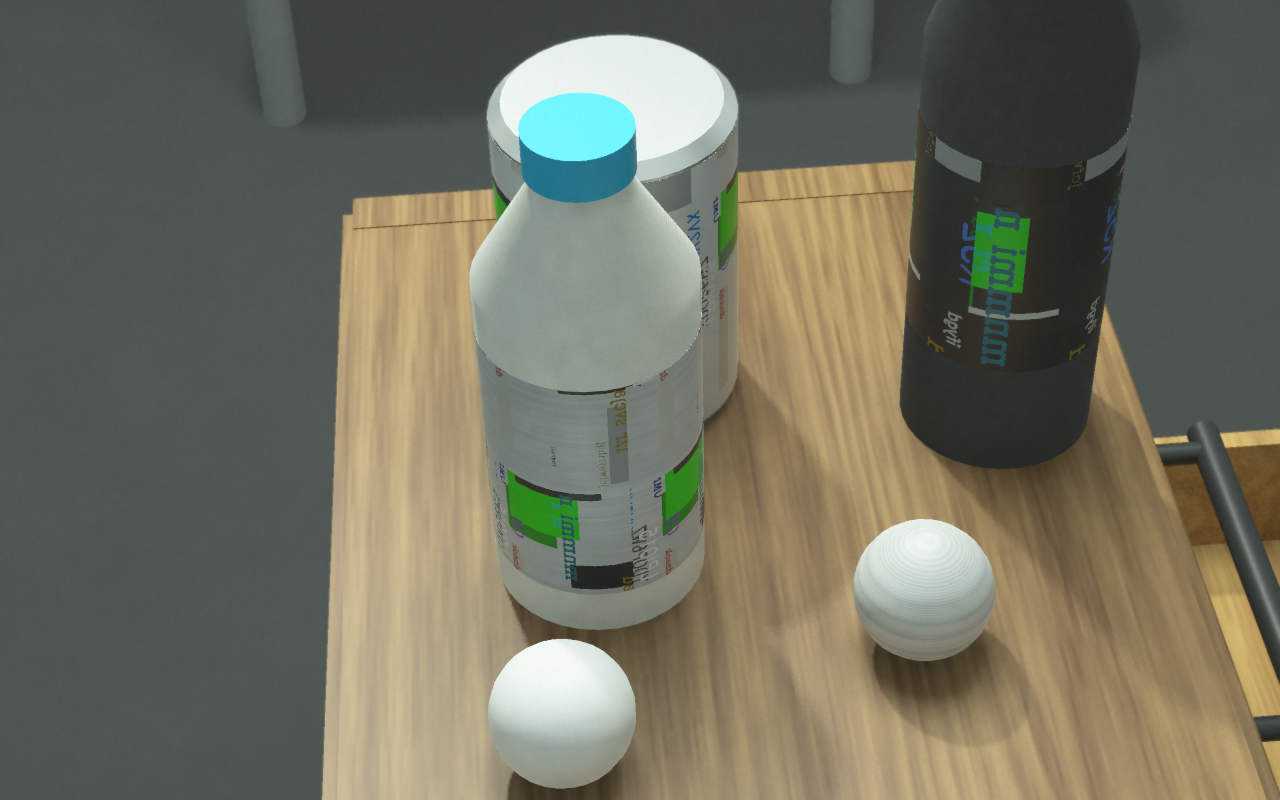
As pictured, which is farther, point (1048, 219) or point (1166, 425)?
point (1166, 425)

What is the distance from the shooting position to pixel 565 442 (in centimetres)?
60.7

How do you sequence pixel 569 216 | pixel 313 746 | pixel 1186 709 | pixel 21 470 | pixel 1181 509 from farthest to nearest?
pixel 21 470 > pixel 313 746 > pixel 1181 509 > pixel 1186 709 > pixel 569 216

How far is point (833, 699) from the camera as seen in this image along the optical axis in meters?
0.634

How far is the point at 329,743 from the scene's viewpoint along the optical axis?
0.628 m

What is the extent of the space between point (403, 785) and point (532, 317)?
0.444 ft

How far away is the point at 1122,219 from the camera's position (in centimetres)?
139.7

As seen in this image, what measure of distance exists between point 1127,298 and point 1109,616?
714mm

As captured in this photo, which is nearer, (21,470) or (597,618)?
(597,618)

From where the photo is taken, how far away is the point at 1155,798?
60.6 centimetres

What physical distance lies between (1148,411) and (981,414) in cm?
60.8

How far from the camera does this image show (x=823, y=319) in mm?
757

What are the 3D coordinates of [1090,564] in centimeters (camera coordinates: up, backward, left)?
(-4.9, -67.0, -13.3)

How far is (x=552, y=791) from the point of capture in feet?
2.011

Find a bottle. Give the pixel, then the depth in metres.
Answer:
(590, 377), 0.591 metres

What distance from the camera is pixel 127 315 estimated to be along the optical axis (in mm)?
1355

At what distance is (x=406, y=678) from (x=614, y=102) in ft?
0.585

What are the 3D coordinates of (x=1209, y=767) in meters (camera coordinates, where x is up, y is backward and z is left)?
(-0.100, -0.613, -0.154)
